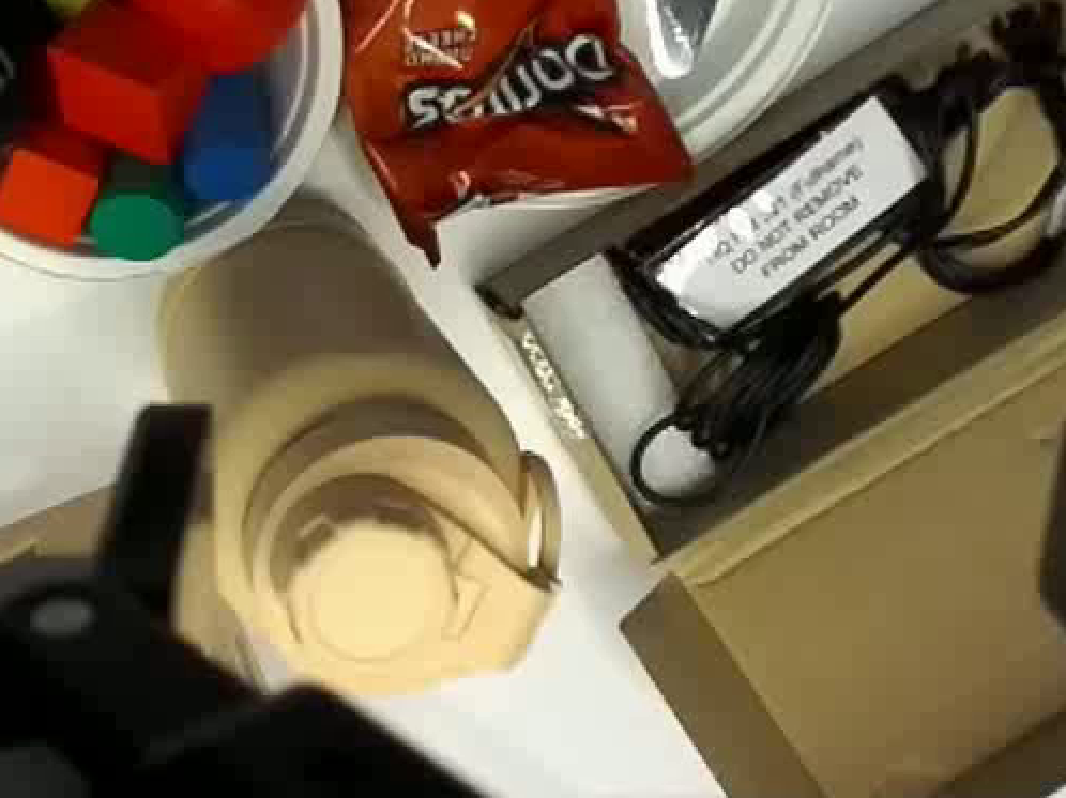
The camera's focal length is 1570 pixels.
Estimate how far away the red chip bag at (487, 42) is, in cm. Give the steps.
Real size ≈ 10.0 cm
Edge pixels: (345, 89), (616, 1)
Apparent size = √((616 - 345)² + (89 - 1)²) = 285 px
Depth = focal length × real size / apparent size = 1570 × 10.0 / 285 = 55.1 cm
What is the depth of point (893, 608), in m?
0.58
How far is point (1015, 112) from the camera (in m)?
0.61
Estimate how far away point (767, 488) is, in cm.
58.5
